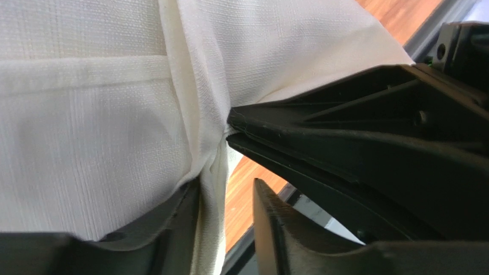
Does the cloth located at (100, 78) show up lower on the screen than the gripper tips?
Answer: No
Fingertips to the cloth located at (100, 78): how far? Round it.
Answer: Approximately 0.08m
